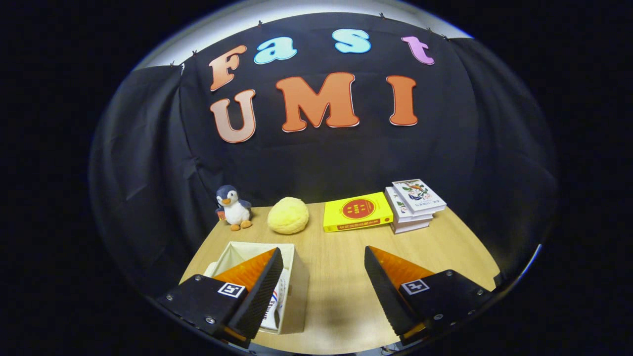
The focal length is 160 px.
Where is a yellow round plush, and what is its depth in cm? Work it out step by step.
Position in the image: (289, 215)
Endpoints: (271, 210), (307, 222)
Apparent size = √((307 − 271)² + (222 − 210)²) = 38 px
True size ≈ 14.3 cm
Depth = focal length × true size / apparent size = 160 × 14.3 / 38 = 60.2 cm
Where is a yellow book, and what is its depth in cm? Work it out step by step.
Position in the image: (359, 211)
Endpoints: (324, 218), (389, 206)
Apparent size = √((389 − 324)² + (218 − 206)²) = 66 px
True size ≈ 25.9 cm
Depth = focal length × true size / apparent size = 160 × 25.9 / 66 = 62.8 cm
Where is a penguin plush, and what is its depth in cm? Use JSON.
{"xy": [236, 206], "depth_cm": 64.4}
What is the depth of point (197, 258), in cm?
45.6
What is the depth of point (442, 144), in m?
0.68
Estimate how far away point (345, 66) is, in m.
0.54
